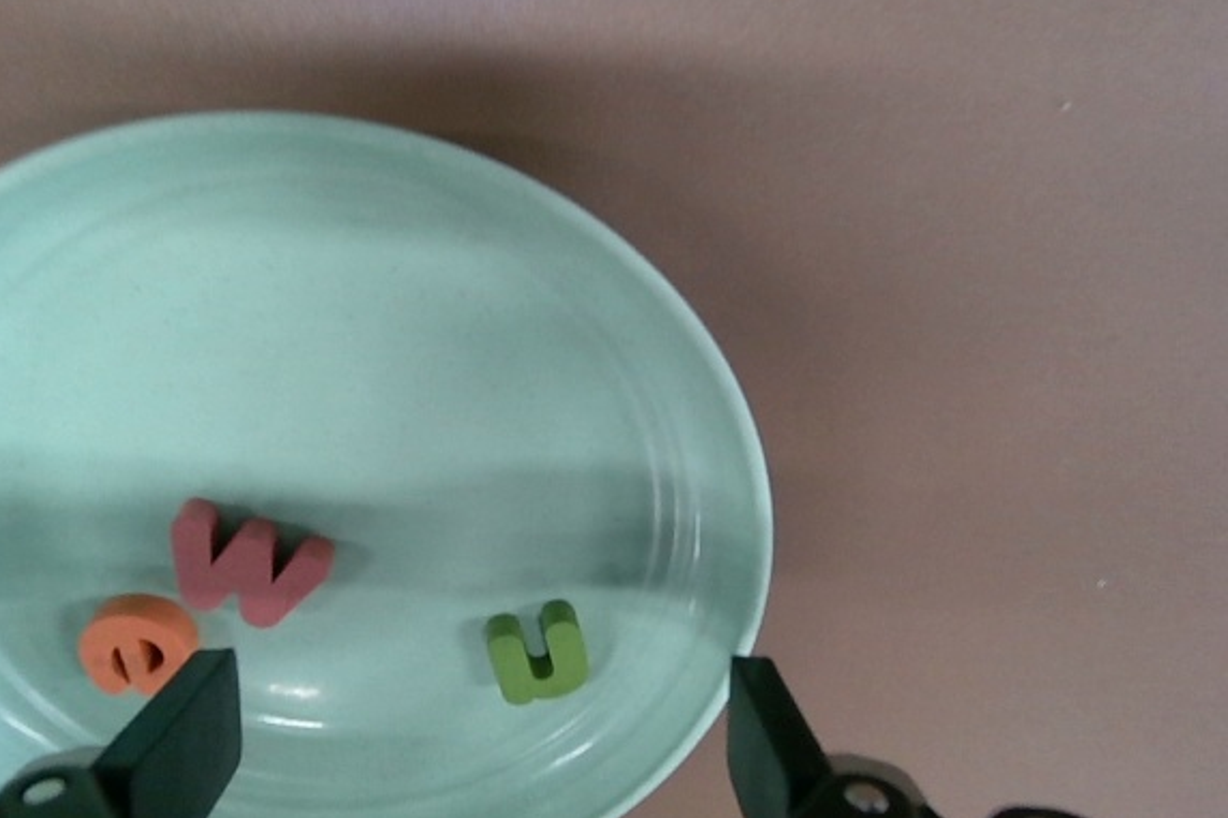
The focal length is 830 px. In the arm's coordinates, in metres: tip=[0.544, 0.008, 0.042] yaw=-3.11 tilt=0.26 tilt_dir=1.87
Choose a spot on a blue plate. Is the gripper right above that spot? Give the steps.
Blue plate: pixel (342, 329)
Where the gripper would land: (487, 556)
Gap right in the picture ≈ -0.028 m
Gap up in the picture ≈ 0.059 m
Picture right, in the arm's axes = (cos(yaw), sin(yaw)) = (cos(-3.11), sin(-3.11)) = (-1.000, -0.032)
Picture up, in the arm's axes = (-sin(yaw), cos(yaw)) = (0.032, -1.000)
Move = gap right · picture right + gap up · picture up = -0.028 · (-1.000, -0.032) + 0.059 · (0.032, -1.000) = (0.030, -0.058) m
New position = tip + move = (0.544, 0.008) + (0.030, -0.058) = (0.574, -0.050) m
Length of the move = √(0.030² + (-0.058)²) = 0.065 m
Lined up (within 0.02 m)? 0.065 ≥ 0.02, so no
